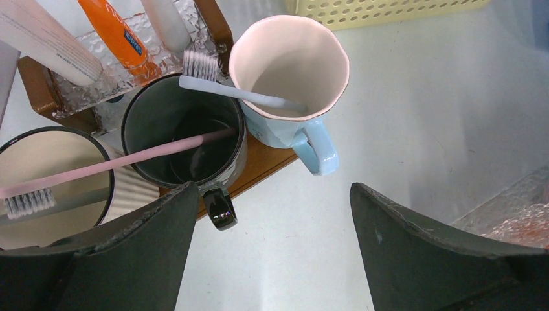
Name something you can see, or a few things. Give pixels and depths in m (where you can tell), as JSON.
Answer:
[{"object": "white ribbed mug", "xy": [126, 190], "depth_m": 0.203}, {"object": "light blue mug", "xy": [289, 65], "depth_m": 0.241}, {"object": "pale blue toothbrush", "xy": [240, 94], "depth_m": 0.171}, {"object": "orange tube", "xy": [112, 32], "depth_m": 0.226}, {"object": "pink toothbrush", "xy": [130, 159], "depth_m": 0.193}, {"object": "textured glass holder", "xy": [97, 87]}]

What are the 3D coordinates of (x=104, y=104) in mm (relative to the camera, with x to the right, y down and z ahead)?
(-197, -59, 317)

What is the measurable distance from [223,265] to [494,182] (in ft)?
1.062

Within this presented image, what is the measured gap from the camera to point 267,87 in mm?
267

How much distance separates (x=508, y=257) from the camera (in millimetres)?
48

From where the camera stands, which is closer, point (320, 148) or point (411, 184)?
point (320, 148)

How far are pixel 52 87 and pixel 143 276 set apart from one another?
252 millimetres

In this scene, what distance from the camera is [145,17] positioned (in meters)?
0.277

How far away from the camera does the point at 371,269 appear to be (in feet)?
0.384

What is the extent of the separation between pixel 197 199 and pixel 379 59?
305 millimetres

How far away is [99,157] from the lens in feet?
0.653

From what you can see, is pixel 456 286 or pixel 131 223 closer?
pixel 456 286

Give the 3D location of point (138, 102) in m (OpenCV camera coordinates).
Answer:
(-0.106, -0.041, 0.212)

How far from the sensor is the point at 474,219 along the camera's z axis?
0.310m

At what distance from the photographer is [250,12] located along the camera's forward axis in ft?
1.193

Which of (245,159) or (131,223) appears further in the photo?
(245,159)

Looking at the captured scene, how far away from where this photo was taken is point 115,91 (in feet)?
0.870

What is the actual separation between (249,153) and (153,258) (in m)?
0.199
